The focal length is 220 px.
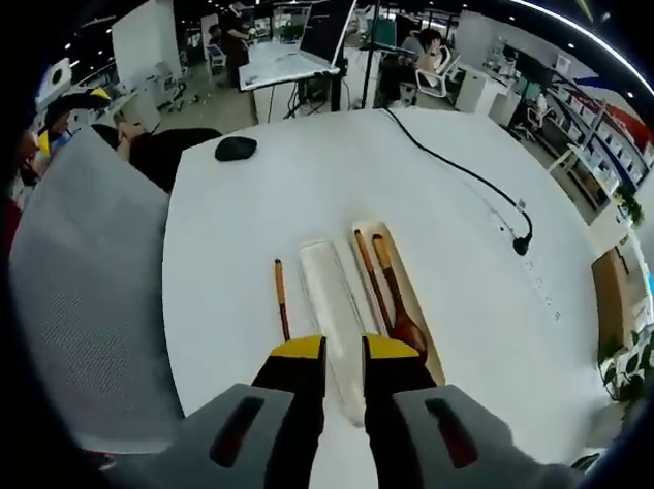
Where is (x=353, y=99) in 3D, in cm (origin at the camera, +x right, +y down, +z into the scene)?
(25.7, -149.4, 187.9)

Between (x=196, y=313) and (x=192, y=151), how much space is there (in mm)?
420

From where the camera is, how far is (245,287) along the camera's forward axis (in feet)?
0.876

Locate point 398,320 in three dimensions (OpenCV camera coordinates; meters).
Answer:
(0.082, 0.089, 0.234)

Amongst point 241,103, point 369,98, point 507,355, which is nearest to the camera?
point 507,355

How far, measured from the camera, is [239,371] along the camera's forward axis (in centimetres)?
20.9

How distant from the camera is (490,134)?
0.566 meters

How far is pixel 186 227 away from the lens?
0.317 metres

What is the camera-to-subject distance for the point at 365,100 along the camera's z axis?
1769mm

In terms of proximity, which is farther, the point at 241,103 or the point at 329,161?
the point at 241,103

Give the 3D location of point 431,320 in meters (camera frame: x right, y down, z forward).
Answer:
(0.132, 0.098, 0.244)

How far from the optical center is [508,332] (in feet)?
0.730

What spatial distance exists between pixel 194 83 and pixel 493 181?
5.814 m

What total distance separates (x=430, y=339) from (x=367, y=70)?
213.6cm

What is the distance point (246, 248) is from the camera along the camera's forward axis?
299mm

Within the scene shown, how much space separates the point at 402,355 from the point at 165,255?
36.3 centimetres

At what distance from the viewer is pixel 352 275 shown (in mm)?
277

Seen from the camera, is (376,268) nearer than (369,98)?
Yes

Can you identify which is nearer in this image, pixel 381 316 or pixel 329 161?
pixel 381 316

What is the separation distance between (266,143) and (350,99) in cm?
195.0

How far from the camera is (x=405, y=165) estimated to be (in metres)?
0.407

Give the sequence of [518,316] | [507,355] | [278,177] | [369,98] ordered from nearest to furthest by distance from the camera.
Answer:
[507,355] → [518,316] → [278,177] → [369,98]

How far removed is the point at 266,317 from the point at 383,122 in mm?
547
